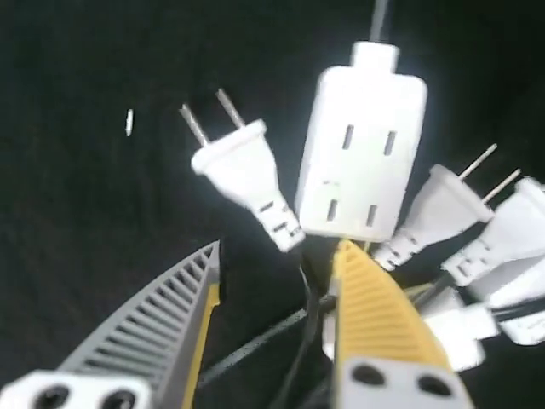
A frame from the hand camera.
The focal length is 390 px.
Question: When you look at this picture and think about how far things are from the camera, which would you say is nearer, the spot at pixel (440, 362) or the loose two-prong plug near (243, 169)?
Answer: The spot at pixel (440, 362).

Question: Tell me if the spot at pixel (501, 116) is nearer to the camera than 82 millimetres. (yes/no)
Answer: No.

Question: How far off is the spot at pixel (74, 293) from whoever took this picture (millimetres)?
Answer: 145 millimetres.

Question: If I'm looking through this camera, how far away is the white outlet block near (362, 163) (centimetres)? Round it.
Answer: 11 centimetres.

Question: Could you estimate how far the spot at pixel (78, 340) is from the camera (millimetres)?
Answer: 156 millimetres.

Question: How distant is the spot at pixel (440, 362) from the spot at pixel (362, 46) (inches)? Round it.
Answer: 3 inches.

